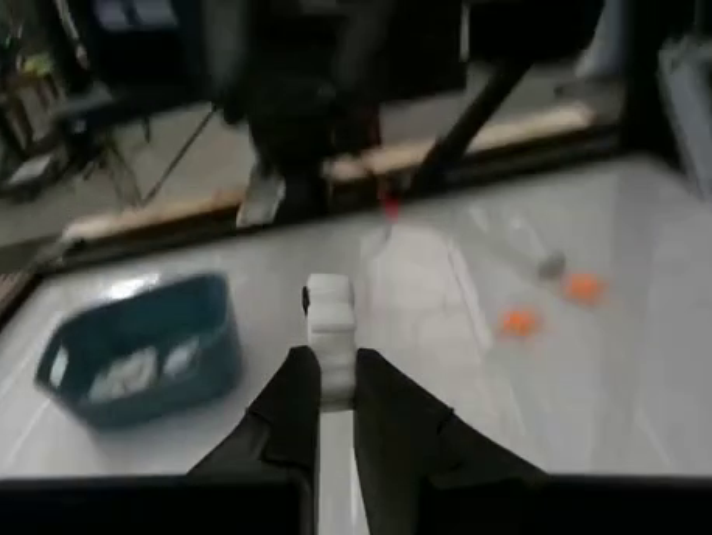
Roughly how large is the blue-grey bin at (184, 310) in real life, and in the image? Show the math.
Actual size ≈ 15.0 cm
Opposite edges: (43, 387), (236, 327)
Size in the image = √((236 − 43)² + (387 − 327)²) = 202 px
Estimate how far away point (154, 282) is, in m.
0.564
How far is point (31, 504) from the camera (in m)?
0.035
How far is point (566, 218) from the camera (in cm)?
45.1
